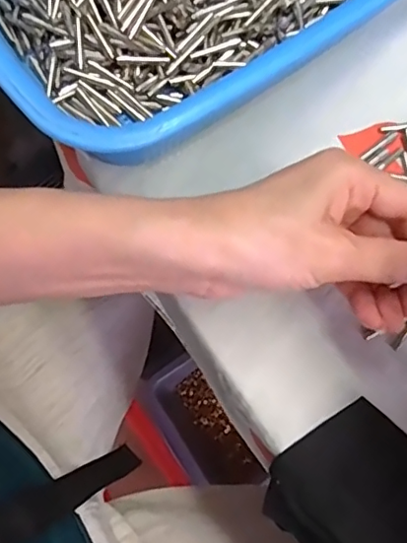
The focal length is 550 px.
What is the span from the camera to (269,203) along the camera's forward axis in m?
0.22

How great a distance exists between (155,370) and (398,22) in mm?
672

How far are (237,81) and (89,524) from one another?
1.096ft

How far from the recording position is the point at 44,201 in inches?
8.73

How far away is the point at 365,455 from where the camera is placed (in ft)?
0.90

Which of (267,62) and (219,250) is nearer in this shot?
(219,250)

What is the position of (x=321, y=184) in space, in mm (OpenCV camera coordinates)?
(48, -36, 224)

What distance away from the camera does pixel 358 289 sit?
25.8 centimetres

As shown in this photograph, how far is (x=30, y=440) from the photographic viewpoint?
42.9cm

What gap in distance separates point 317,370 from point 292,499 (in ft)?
0.20

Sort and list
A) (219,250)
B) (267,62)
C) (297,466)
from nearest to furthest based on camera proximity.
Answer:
(219,250), (267,62), (297,466)

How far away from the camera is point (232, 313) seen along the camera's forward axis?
0.29 m

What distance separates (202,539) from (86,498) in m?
0.12

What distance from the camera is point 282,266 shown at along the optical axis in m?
0.22

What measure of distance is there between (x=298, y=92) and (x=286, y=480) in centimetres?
20.7

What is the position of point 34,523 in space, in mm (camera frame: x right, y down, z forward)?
(-107, 158, 365)

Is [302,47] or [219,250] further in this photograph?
[302,47]

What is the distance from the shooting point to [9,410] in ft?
1.46

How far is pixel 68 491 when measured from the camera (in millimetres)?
412

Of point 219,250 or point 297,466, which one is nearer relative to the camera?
point 219,250

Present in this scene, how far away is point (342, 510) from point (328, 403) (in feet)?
0.15

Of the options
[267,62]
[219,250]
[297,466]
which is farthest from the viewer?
[297,466]

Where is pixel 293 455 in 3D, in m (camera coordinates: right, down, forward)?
(0.043, 0.087, 0.277)
